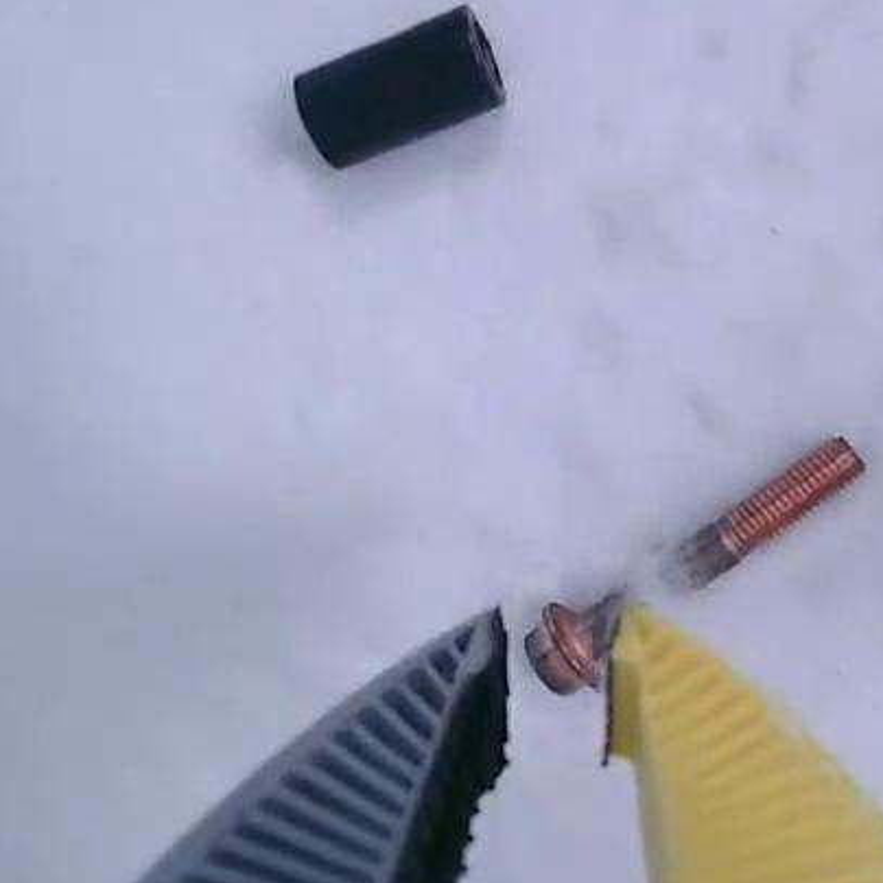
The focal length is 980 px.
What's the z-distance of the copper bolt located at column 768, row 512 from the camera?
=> roughly 17.9 centimeters
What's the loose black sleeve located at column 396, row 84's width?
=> roughly 1.7 centimeters
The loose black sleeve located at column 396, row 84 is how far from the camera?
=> roughly 16.0 centimeters
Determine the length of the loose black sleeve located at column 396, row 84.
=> roughly 3.3 centimeters
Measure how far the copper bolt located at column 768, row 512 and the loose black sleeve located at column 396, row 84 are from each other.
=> roughly 9.7 centimeters
